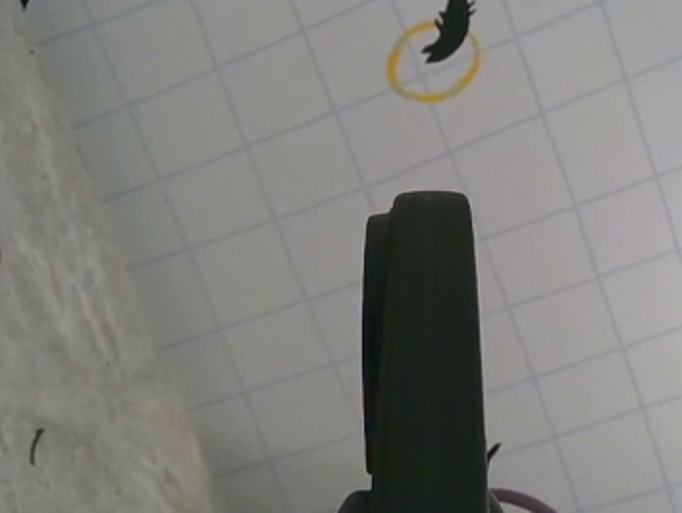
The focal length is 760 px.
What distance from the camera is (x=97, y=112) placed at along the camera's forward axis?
0.70m

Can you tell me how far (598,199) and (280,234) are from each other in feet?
0.92

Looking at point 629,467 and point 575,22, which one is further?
point 629,467

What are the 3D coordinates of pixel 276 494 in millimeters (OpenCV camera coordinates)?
(-61, 228, 729)

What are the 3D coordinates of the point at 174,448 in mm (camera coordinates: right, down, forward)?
(-132, 153, 614)

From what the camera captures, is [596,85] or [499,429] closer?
[596,85]

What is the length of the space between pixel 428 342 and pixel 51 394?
0.46 metres

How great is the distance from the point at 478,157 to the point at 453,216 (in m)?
0.57

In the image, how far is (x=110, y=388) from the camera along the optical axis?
1.835ft

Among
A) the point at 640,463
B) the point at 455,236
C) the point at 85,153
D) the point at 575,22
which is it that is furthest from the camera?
the point at 85,153

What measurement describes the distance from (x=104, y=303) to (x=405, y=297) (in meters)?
0.54

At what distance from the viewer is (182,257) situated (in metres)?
0.71

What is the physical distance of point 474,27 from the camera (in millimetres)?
630

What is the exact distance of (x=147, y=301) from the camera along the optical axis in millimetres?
720

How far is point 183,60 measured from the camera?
679 mm

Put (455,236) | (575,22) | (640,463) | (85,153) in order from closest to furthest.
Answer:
(455,236), (575,22), (640,463), (85,153)

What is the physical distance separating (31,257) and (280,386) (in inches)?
10.54

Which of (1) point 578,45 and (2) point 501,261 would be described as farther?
(2) point 501,261

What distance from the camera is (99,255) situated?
0.61 meters

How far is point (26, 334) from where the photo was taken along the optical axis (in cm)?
49.2

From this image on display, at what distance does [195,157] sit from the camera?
2.267 ft

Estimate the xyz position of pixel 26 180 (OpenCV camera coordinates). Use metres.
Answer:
(-0.220, -0.053, 0.549)

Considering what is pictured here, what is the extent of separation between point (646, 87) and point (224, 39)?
1.190ft
